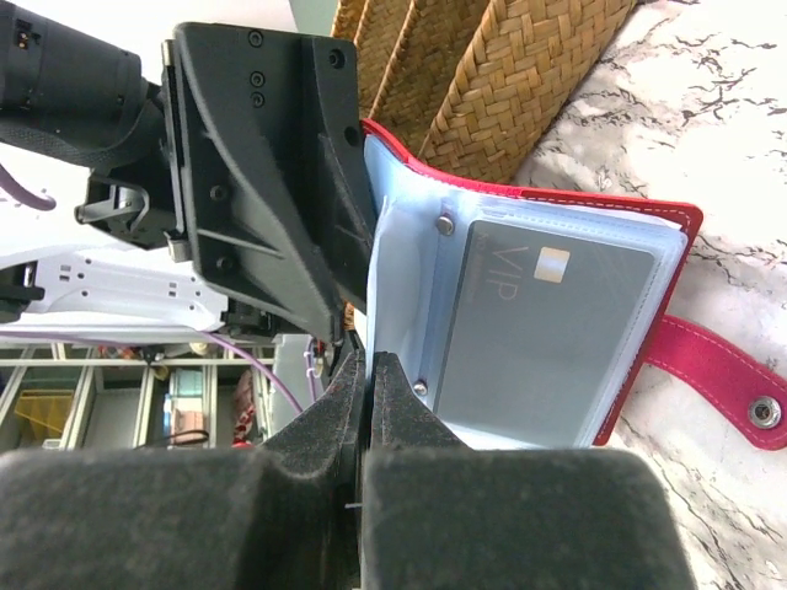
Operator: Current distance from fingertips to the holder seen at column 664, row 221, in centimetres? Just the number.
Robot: 9.2
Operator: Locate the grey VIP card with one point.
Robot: column 541, row 333
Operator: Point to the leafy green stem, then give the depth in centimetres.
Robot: not in this picture
